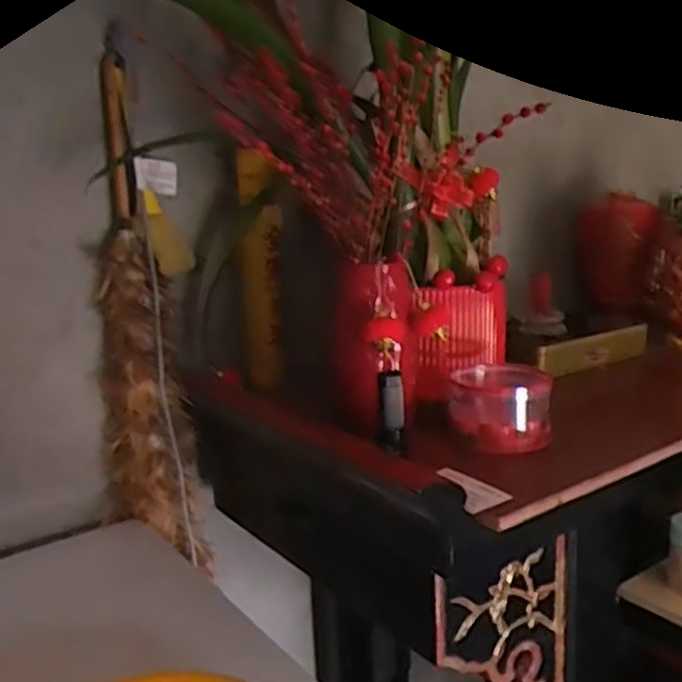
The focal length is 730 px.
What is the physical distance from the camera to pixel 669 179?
1.688 meters

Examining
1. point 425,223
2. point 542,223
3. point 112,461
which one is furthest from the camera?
point 542,223

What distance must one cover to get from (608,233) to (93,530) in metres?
1.047

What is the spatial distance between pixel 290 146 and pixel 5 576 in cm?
65.9

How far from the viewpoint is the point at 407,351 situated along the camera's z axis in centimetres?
82.7

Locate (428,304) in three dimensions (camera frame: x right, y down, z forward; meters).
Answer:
(0.099, -0.041, 0.830)

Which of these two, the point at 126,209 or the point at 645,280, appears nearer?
the point at 126,209

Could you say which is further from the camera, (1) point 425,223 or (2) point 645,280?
(2) point 645,280

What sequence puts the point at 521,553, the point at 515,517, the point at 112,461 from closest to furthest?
the point at 515,517
the point at 521,553
the point at 112,461

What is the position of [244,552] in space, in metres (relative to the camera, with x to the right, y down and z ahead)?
(-0.158, 0.346, 1.192)

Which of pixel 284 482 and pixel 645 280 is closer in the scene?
pixel 284 482

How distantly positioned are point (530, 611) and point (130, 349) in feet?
1.919

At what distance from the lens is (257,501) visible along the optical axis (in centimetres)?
116.2

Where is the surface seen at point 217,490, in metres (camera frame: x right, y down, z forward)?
(-0.191, 0.230, 1.125)

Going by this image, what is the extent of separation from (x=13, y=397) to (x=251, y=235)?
1.240ft

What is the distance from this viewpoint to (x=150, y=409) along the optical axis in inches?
38.42

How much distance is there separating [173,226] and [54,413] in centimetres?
30.7

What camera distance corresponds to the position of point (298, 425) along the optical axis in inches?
45.13

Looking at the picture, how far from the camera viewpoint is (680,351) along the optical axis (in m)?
1.215

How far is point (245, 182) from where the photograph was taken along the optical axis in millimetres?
1043

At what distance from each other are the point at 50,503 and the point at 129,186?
1.578 ft

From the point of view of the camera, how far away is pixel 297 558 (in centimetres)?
121.9

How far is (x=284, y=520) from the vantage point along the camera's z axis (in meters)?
1.183
